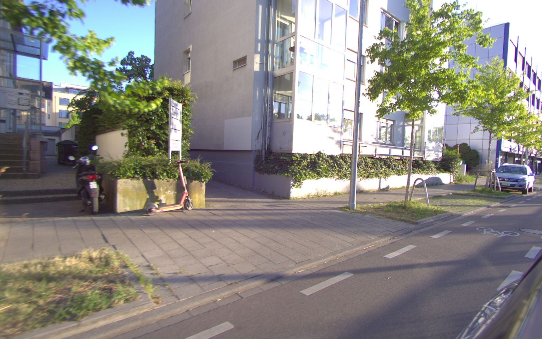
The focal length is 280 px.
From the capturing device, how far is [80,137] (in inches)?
492

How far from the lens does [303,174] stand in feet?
30.8

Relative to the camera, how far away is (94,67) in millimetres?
2641

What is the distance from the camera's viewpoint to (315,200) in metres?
9.09

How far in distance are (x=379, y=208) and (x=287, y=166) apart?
338 centimetres

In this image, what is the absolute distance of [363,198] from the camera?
9833 millimetres

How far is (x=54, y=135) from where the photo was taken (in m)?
38.7

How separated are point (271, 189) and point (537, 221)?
7.66m

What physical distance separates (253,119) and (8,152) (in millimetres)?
8236

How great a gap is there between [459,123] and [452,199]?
105 feet

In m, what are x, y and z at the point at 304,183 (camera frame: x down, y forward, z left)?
(0.58, 9.66, -1.27)

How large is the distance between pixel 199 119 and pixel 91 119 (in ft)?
15.7

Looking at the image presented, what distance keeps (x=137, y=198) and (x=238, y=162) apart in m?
5.60

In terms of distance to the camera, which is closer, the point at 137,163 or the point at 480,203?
the point at 137,163

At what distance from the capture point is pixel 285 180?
31.1 feet

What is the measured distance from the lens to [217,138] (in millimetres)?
12716

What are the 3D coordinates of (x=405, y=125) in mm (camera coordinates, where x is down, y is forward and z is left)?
(-2543, 18317, -9014)

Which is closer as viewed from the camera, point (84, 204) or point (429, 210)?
point (84, 204)

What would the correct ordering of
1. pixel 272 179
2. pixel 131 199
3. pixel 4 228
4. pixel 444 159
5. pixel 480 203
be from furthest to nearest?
pixel 444 159 → pixel 480 203 → pixel 272 179 → pixel 131 199 → pixel 4 228

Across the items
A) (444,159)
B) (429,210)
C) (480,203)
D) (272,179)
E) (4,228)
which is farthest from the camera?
(444,159)

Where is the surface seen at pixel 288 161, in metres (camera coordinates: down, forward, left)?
(-0.15, 10.12, -0.78)

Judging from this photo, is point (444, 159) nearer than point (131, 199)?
No

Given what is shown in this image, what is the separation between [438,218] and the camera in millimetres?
7545
